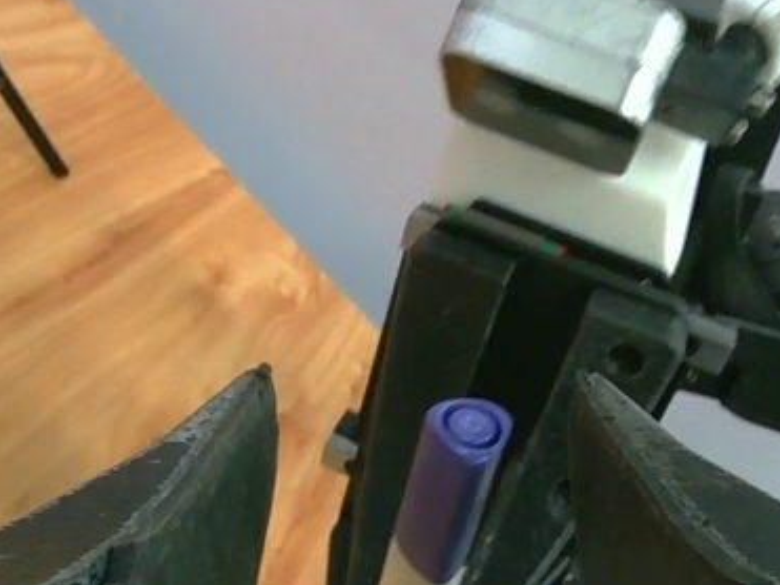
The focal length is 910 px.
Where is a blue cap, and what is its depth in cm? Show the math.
Location: (469, 426)
Edge pixels: (411, 474), (485, 500)
Span in the image = √((485 - 411)² + (500 - 474)²) = 78 px
Actual span ≈ 1.2 cm
Distance from the camera = focal length · actual span / span in the image = 910 · 1.2 / 78 = 14.0 cm
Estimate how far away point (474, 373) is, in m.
0.197
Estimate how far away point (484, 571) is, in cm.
19.1
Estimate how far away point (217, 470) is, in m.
0.103
